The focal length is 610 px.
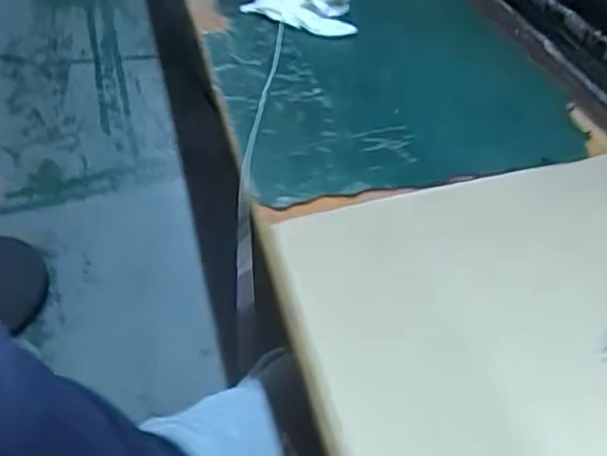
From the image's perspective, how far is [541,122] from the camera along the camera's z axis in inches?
19.37

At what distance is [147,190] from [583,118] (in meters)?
1.15

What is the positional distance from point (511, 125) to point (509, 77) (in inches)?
2.90

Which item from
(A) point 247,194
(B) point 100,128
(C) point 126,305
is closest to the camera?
(A) point 247,194

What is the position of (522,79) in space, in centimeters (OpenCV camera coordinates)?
(19.3, -13.1, 53.3)

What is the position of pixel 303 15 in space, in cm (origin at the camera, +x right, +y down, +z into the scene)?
(-0.1, -21.3, 60.3)

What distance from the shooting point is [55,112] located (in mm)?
1662

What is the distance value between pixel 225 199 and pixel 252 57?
881mm

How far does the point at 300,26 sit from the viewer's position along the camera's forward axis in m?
0.60

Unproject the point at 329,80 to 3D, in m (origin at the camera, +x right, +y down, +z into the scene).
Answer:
(0.024, -0.135, 0.550)

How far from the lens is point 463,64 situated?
0.54 meters

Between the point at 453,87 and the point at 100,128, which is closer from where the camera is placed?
the point at 453,87

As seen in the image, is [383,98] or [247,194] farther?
[383,98]

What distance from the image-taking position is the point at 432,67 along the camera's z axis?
536mm

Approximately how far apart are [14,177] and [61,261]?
0.31 meters

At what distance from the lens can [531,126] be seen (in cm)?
48.6

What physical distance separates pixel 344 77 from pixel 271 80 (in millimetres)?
68

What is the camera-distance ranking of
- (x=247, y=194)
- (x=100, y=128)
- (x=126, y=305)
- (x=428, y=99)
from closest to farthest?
1. (x=247, y=194)
2. (x=428, y=99)
3. (x=126, y=305)
4. (x=100, y=128)

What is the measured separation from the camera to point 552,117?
1.650 ft

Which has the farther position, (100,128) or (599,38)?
(100,128)

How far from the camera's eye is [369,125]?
1.608ft

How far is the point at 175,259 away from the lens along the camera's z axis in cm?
137.9

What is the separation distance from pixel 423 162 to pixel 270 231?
0.437 feet
